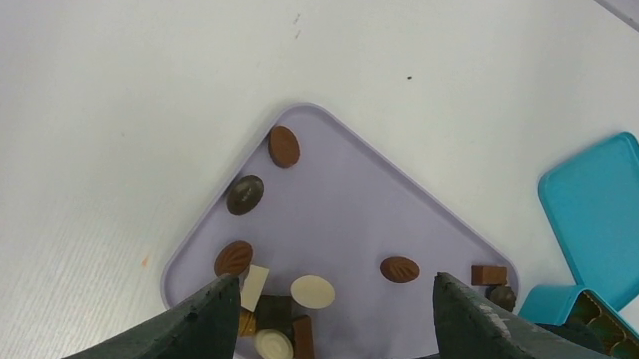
Operator: Which way must the camera pan, right or left, for the teal box near [550, 302] to arrive at the middle of the frame?
Robot: Right
Operator: Would nudging the camera rightward bring the teal box near [550, 302] closer to the middle of the view?
Robot: Yes
